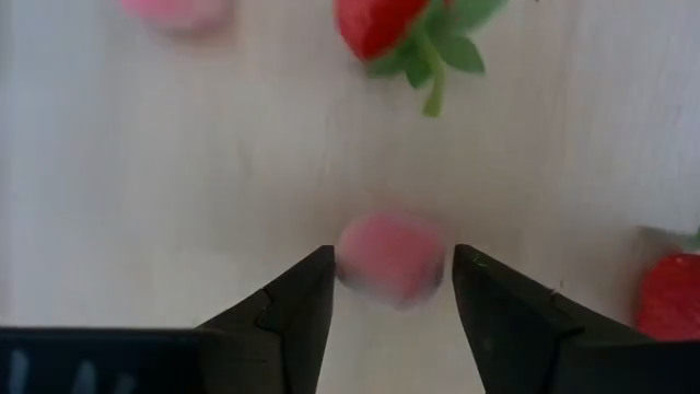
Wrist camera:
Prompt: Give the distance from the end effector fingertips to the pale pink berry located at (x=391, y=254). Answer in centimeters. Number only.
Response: 0.3

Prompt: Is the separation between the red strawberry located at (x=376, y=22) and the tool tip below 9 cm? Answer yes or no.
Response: yes

